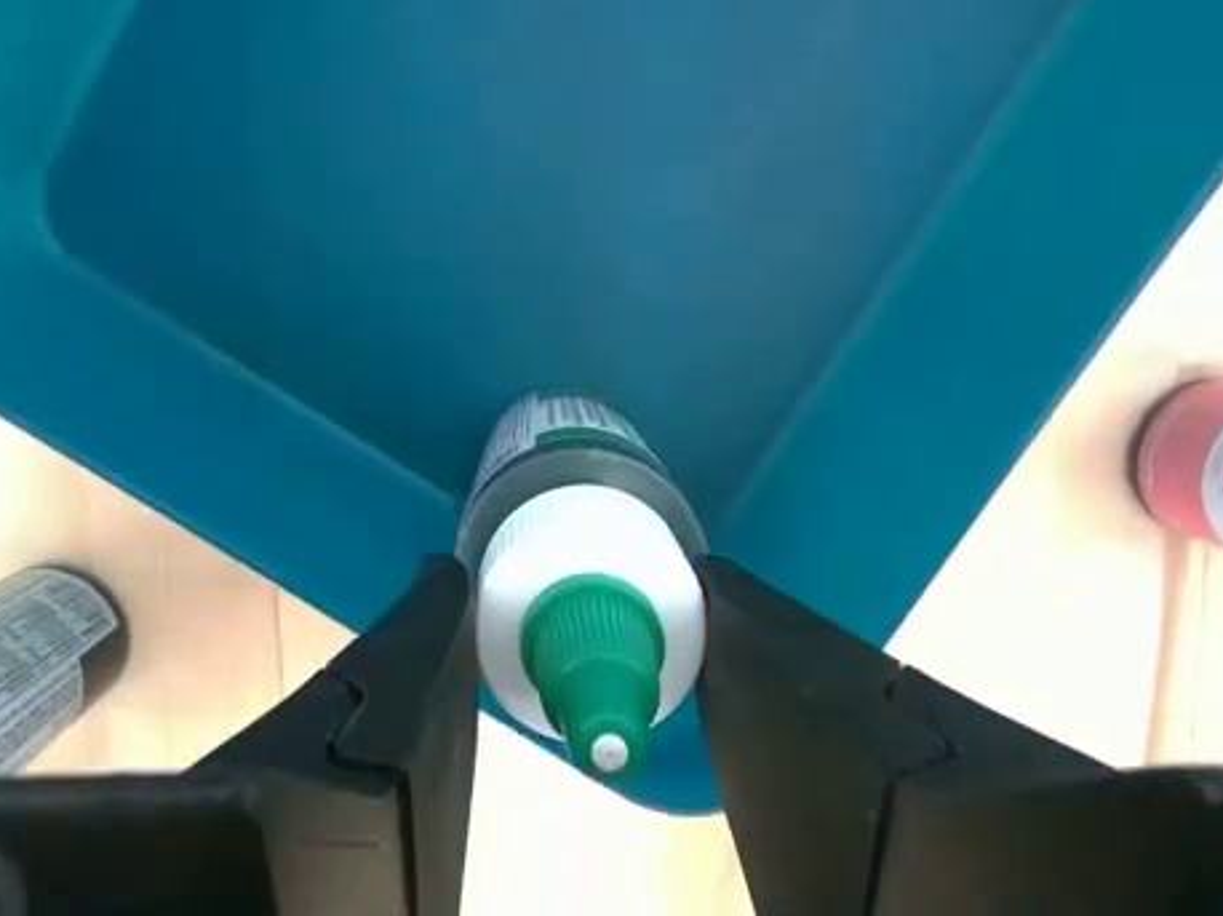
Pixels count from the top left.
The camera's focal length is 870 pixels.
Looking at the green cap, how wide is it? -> Around 14 millimetres.
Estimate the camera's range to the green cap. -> Around 89 millimetres.
